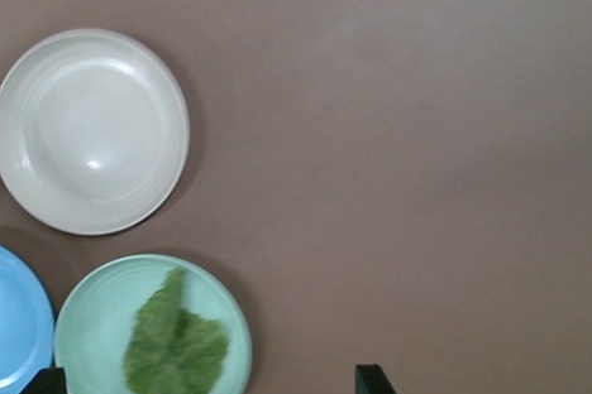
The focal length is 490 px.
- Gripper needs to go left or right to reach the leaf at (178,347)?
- left
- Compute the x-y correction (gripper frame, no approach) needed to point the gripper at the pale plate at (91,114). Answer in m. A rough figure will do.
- left 0.14 meters / up 0.10 meters
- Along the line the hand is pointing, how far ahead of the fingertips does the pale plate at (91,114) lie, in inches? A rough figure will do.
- 13 inches
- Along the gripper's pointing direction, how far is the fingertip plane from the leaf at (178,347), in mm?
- 309 millimeters
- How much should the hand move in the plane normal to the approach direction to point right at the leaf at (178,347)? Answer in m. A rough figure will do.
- left 0.05 meters / down 0.13 meters
